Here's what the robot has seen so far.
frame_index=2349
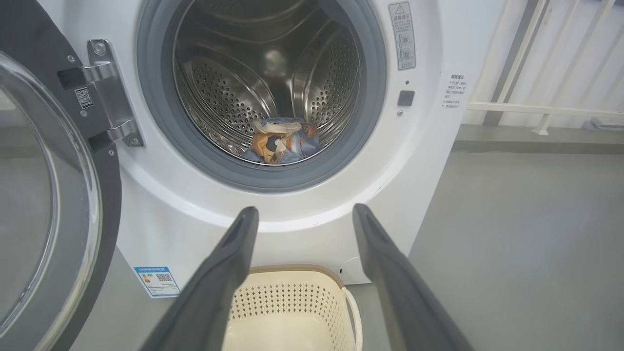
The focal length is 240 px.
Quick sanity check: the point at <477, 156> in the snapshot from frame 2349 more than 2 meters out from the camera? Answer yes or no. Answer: No.
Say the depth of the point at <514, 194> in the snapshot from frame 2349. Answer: 0.923 meters, roughly.
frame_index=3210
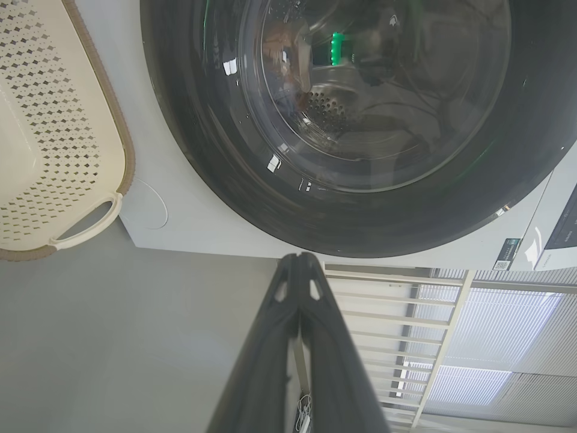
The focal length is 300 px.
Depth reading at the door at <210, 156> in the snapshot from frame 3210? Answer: The depth is 0.365 meters.
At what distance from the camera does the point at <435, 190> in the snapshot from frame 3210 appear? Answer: Somewhere near 0.349 meters.
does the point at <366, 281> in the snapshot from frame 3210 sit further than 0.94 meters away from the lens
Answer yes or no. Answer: Yes.
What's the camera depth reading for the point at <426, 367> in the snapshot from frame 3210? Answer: Maybe 1.633 meters.
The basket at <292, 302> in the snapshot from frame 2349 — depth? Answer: Around 0.486 meters.
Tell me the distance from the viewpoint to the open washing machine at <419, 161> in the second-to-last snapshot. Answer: That's 0.380 meters.
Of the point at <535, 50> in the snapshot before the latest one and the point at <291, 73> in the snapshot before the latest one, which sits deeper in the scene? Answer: Farther: the point at <535, 50> in the snapshot before the latest one
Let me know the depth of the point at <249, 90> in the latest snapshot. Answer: 0.363 meters from the camera.
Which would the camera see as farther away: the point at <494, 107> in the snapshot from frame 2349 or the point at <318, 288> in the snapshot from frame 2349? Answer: My answer is the point at <494, 107> in the snapshot from frame 2349.
